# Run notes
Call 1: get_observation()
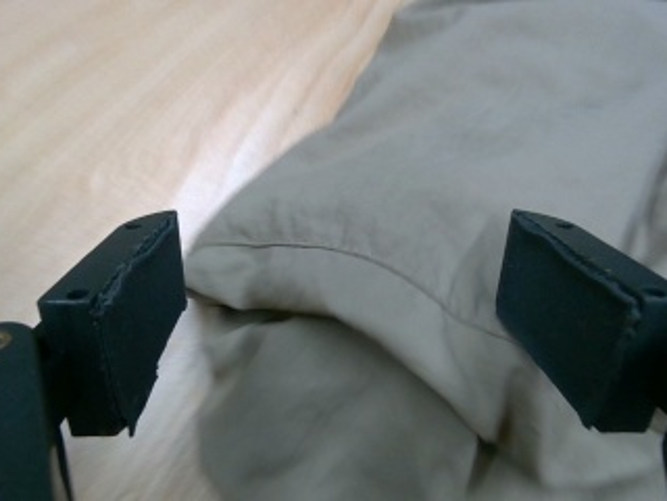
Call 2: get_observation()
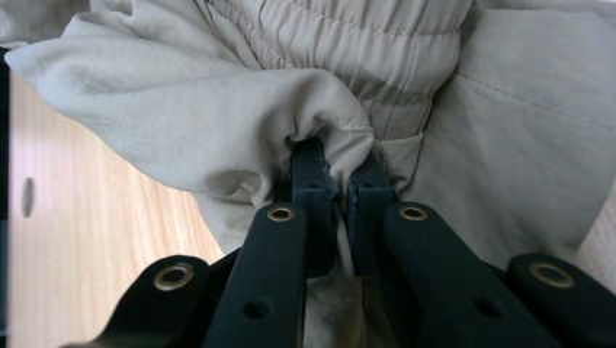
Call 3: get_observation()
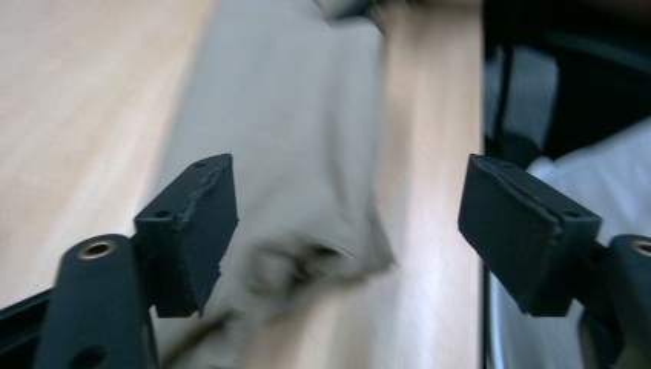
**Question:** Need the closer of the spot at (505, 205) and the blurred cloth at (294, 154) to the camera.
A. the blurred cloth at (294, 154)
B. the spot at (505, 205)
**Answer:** B.

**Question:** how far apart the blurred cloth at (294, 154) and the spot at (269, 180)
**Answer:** 2.3cm.

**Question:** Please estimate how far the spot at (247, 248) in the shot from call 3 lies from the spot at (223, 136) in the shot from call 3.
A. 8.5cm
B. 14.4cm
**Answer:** A.

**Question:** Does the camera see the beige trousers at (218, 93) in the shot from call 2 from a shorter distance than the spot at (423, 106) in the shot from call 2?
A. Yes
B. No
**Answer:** A.

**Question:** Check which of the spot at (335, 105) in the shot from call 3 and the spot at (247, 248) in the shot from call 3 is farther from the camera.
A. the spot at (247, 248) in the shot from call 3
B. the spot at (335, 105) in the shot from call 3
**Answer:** B.

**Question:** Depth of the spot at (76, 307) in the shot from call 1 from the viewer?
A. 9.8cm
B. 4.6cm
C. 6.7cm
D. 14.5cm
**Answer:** C.

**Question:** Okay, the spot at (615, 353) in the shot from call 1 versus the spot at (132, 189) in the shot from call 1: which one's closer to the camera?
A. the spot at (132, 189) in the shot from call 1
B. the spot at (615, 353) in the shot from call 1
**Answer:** B.

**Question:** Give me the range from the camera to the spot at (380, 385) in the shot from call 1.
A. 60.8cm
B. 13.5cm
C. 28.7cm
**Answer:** B.

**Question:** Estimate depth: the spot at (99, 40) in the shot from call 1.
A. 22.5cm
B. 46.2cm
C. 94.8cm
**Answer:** A.

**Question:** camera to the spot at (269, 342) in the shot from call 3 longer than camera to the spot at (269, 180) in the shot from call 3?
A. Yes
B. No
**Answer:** B.

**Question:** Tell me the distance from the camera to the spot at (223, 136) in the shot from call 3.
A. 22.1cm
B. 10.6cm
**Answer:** A.

